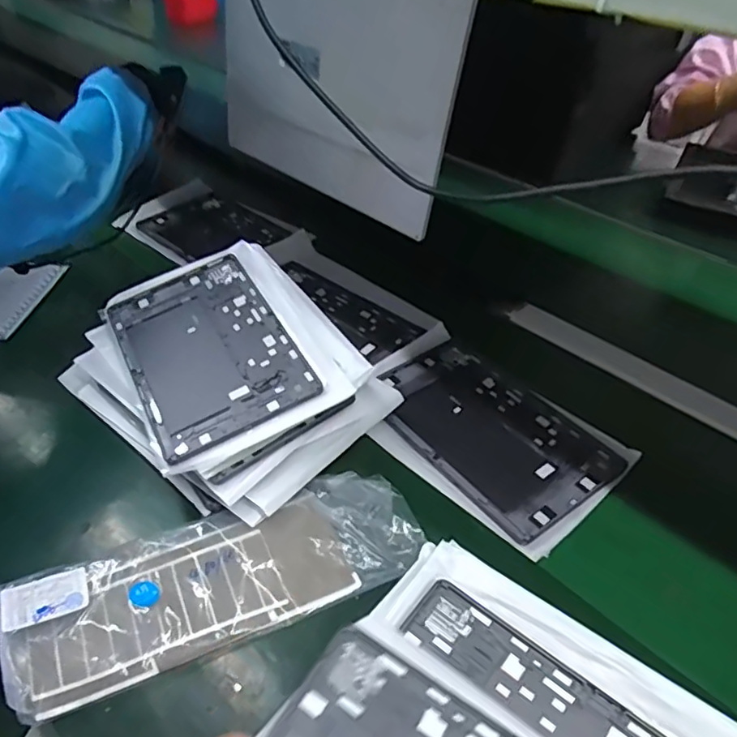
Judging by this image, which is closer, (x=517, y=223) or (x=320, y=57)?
(x=320, y=57)

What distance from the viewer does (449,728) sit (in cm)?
34.5

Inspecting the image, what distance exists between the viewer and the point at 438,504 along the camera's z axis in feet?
1.876

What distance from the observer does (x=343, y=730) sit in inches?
12.96

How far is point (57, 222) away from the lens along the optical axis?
62.2 cm

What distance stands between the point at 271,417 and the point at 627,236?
0.912 meters

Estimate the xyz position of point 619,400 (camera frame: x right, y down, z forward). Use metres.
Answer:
(0.316, 0.046, 0.781)

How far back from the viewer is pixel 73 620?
1.452 ft

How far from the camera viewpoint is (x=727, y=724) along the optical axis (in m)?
0.400

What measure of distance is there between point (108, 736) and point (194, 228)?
0.767 meters

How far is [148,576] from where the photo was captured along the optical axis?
48.4cm

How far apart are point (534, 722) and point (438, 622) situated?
0.092m

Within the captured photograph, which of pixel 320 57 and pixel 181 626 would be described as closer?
pixel 181 626

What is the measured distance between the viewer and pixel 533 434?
66.1 centimetres

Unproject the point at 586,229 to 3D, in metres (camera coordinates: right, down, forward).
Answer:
(0.412, -0.259, 1.210)

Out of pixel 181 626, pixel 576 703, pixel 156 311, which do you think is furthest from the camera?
pixel 156 311

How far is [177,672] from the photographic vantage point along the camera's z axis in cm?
44.2

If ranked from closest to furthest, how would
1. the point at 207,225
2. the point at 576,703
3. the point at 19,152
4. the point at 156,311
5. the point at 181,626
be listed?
the point at 576,703 → the point at 181,626 → the point at 19,152 → the point at 156,311 → the point at 207,225

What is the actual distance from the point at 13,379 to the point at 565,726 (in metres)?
0.683

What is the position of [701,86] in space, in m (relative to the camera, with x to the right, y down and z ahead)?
(0.564, -0.475, 1.134)

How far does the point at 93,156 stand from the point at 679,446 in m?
0.769

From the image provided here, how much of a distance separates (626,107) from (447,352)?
72.9cm

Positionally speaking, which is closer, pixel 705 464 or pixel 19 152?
pixel 19 152
